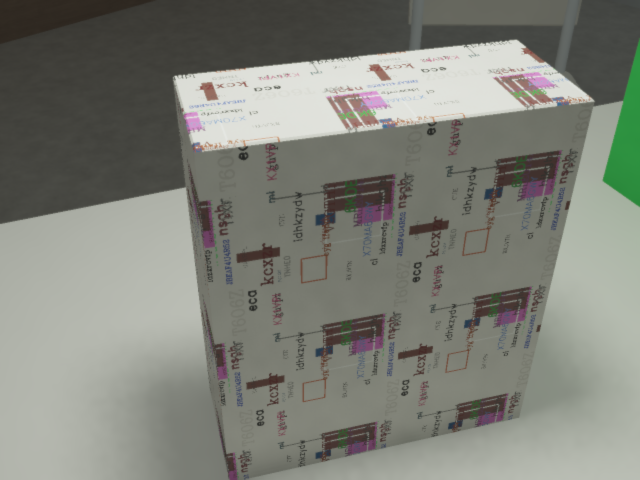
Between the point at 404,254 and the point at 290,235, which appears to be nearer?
the point at 290,235

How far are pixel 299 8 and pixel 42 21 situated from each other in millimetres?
1190

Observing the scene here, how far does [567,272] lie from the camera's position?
1.656 ft

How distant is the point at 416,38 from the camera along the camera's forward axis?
1.895 meters

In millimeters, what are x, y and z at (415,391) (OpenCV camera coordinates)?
(46, 74, 367)

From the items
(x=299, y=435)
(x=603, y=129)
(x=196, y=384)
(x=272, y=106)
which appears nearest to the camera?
(x=272, y=106)

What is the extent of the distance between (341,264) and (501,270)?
0.251 ft

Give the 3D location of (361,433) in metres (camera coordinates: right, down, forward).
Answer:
(0.021, 0.096, 0.375)

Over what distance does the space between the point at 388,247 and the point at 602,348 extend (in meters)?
0.205

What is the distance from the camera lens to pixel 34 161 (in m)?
2.484

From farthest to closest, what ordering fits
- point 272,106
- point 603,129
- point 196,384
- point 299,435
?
point 603,129
point 196,384
point 299,435
point 272,106

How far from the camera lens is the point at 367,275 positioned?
0.315 meters

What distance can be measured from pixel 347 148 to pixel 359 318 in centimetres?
8.5

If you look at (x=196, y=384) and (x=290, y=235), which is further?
(x=196, y=384)

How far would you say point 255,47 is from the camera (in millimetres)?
3277

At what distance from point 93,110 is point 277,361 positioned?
2640mm

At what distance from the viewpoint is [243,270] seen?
296mm

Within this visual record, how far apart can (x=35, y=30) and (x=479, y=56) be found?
344.8 cm

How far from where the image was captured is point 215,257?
0.947ft

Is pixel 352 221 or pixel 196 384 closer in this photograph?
pixel 352 221

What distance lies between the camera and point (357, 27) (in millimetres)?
3475

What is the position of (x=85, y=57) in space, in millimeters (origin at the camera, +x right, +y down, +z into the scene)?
(-987, -768, 3182)

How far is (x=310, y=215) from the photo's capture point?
0.289 metres
